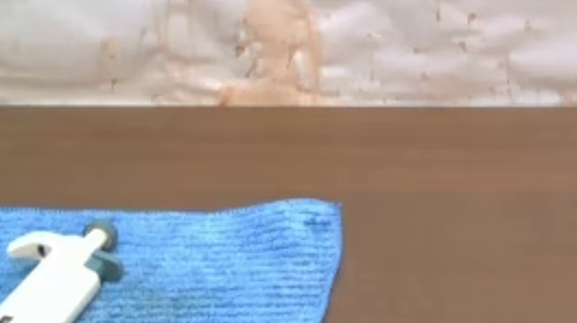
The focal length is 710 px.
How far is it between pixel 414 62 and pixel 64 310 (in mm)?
352

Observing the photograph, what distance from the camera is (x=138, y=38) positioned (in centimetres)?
64.6

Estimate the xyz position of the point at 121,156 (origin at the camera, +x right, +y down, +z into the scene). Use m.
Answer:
(-0.123, -0.003, 0.581)

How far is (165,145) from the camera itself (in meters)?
0.591

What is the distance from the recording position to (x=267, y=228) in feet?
1.488

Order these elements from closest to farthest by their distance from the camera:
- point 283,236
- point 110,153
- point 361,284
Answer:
point 361,284
point 283,236
point 110,153

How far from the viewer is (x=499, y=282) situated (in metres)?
0.389

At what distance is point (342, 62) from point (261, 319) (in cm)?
30.0

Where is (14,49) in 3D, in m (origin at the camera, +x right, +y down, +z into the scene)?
(-0.229, -0.096, 0.674)

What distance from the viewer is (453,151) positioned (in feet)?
1.758

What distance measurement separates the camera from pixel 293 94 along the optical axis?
25.32 inches

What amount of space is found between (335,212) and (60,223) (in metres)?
0.177

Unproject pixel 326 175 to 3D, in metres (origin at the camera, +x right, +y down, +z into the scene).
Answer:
(0.030, 0.011, 0.522)

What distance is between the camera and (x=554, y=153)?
518 mm

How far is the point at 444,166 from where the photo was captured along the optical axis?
1.692 feet

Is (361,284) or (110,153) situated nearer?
(361,284)

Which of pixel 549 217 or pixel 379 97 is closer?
pixel 549 217

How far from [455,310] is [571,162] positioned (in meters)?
0.197

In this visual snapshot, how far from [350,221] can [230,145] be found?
0.153 metres

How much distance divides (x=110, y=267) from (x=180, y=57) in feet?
0.870

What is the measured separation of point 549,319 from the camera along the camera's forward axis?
1.173 feet

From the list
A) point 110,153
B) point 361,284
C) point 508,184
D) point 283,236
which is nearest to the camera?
point 361,284
